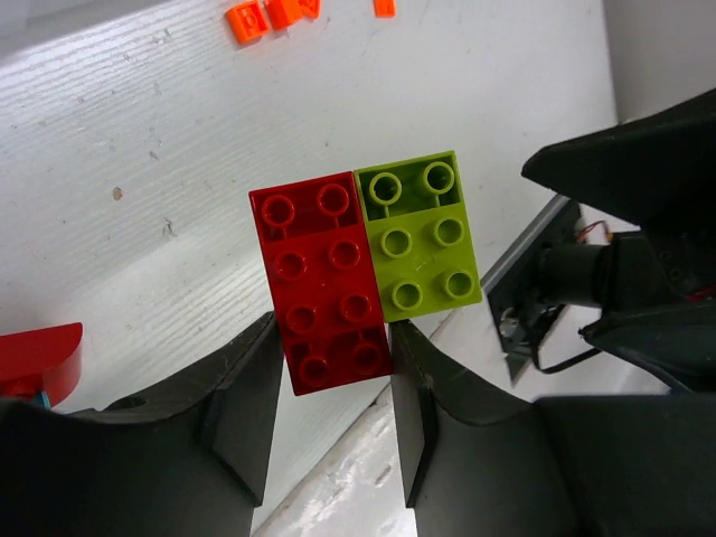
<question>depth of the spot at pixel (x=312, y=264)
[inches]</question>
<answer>Its depth is about 5.1 in.</answer>
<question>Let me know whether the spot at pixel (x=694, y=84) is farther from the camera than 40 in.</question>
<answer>nope</answer>
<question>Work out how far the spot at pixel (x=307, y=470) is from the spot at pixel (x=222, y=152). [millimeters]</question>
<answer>Estimated: 205 mm.</answer>
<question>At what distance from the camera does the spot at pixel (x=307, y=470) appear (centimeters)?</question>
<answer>The camera is 28.7 cm from the spot at pixel (x=307, y=470).</answer>
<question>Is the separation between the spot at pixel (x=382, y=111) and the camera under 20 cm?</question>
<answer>nope</answer>
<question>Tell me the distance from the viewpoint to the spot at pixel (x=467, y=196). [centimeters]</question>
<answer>Maybe 37.1 cm.</answer>
